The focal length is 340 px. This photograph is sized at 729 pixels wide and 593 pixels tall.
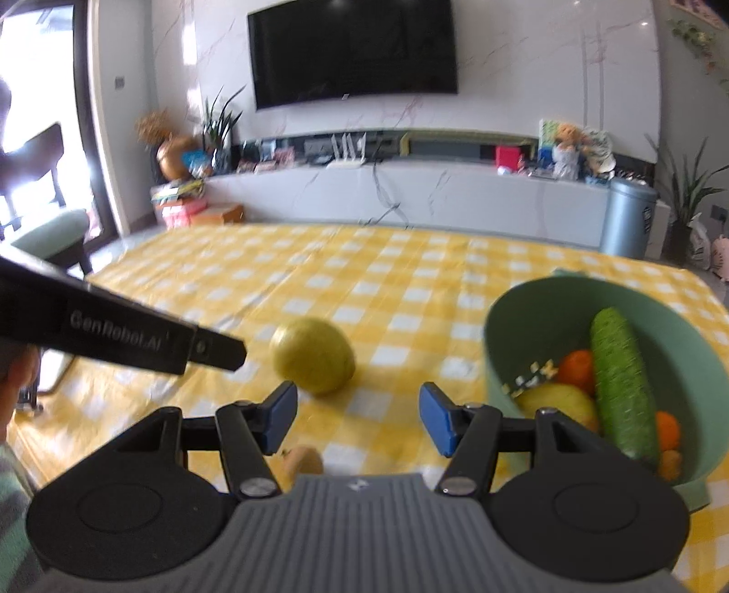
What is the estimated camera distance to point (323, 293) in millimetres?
405

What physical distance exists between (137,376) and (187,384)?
0.230ft

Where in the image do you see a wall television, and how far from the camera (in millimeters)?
[356,49], 1436 millimeters

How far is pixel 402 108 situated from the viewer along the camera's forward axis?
1638 millimetres

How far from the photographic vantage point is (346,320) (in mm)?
354

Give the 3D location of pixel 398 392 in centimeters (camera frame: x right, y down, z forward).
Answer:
(3.1, 6.7, 26.5)

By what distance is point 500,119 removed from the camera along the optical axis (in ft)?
4.899

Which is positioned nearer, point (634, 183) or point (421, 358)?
point (421, 358)

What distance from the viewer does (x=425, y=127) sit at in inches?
65.57

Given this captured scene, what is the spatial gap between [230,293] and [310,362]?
0.232 m

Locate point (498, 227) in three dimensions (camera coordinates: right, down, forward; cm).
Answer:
(69.2, -39.7, 157.5)

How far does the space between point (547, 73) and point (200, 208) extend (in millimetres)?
2251

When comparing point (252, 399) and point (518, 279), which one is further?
point (518, 279)

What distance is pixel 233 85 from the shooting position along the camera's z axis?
182.1 centimetres

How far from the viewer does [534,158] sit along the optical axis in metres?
1.548

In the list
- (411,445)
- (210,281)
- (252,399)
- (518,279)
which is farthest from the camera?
(210,281)

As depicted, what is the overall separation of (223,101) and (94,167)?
1.183 metres

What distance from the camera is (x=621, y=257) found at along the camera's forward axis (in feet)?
1.441
